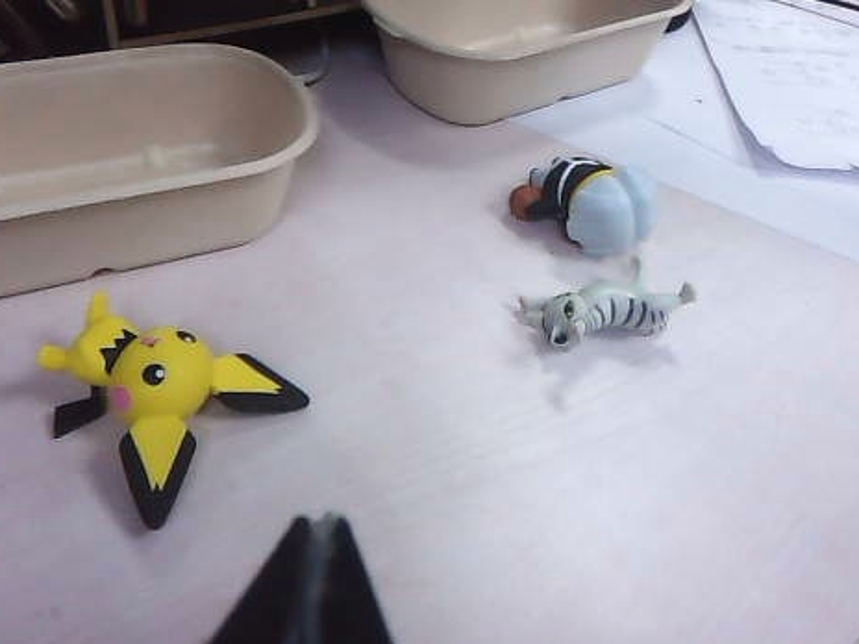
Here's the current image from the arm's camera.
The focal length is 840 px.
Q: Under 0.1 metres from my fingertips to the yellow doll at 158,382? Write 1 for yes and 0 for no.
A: 0
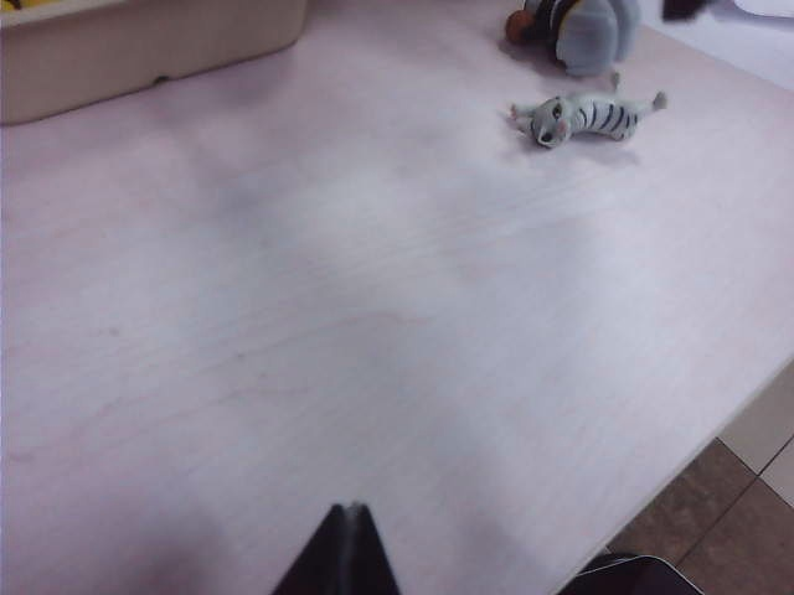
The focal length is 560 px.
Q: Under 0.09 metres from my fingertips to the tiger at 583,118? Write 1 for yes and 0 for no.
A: 0
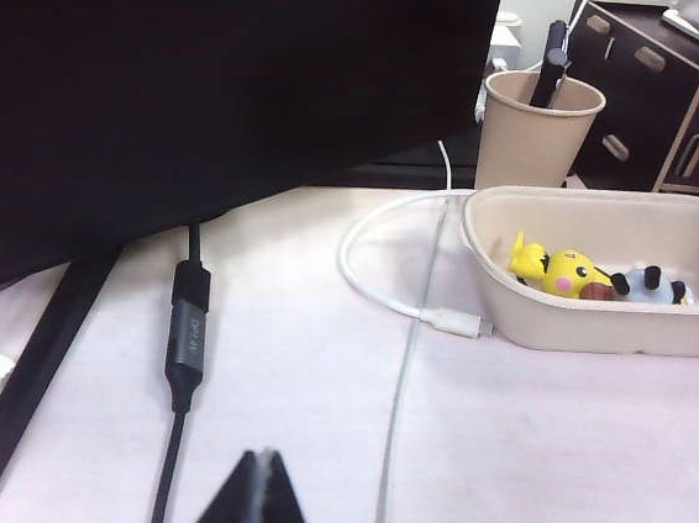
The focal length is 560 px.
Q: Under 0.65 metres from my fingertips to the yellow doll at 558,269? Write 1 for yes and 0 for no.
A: 1
